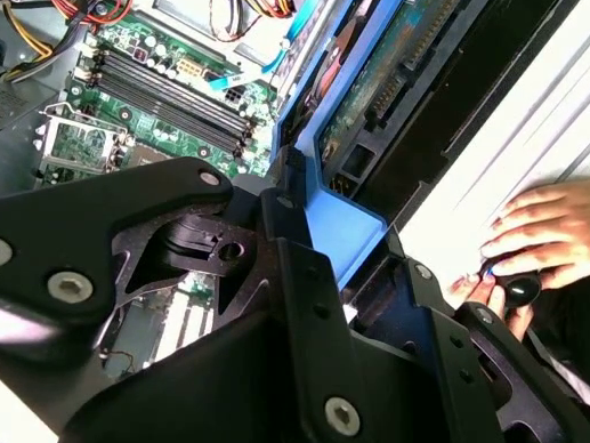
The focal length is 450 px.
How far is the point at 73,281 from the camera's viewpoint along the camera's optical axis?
66mm

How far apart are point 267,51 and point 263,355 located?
13.72 inches

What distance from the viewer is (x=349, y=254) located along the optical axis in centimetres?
13.9

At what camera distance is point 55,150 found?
1.334 feet

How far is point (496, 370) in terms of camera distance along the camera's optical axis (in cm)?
10.5

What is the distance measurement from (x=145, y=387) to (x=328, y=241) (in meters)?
0.08

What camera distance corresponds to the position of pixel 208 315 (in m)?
0.49

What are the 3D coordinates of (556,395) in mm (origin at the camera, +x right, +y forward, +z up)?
(57, 96, -38)

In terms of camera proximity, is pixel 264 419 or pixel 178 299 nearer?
pixel 264 419

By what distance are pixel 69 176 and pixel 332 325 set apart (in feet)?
1.35

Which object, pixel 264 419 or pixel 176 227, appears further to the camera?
pixel 176 227

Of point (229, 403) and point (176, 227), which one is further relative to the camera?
point (176, 227)

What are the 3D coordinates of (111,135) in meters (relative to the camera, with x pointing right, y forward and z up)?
(-0.163, 0.404, 0.077)

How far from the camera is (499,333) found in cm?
11.1

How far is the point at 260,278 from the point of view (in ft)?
0.32

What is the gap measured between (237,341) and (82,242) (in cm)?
3.0

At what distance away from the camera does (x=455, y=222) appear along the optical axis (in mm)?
481

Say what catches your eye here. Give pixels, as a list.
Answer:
- disk [394, 59]
